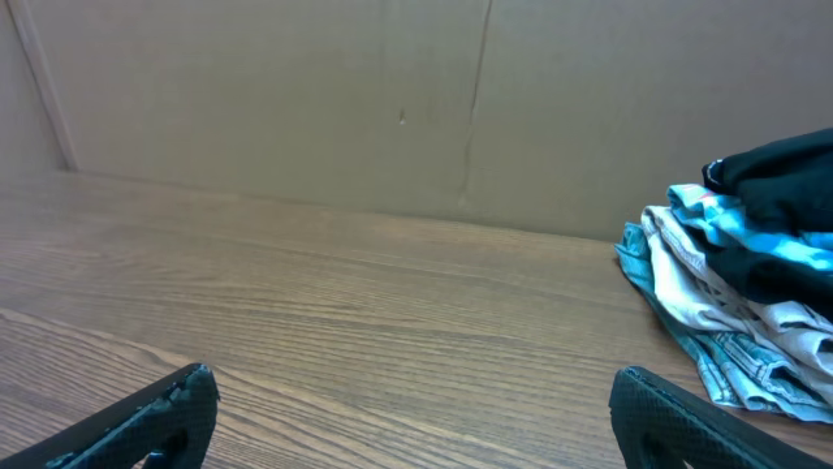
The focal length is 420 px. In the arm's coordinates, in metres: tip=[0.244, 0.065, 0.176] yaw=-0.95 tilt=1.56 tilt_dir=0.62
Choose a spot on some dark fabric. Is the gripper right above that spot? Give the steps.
Dark fabric: pixel (776, 175)
Spot straight below the gripper: below the image
Gap right in the image ~ 0.290 m
Gap up in the image ~ 0.255 m
Image right, in the arm's axes = (cos(yaw), sin(yaw)) = (cos(-0.95), sin(-0.95)) = (0.582, -0.813)
Image up, in the arm's axes = (-sin(yaw), cos(yaw)) = (0.813, 0.582)
Move = gap right * image right + gap up * image up = 0.290 * (0.582, -0.813) + 0.255 * (0.813, 0.582) = (0.376, -0.087) m
Target = tip + move = (0.244, 0.065) + (0.376, -0.087) = (0.620, -0.022) m
Length of the move = sqrt(0.376**2 + (-0.087)**2) = 0.386 m
Lined up (within 0.02 m)? 0.386 >= 0.02, so no
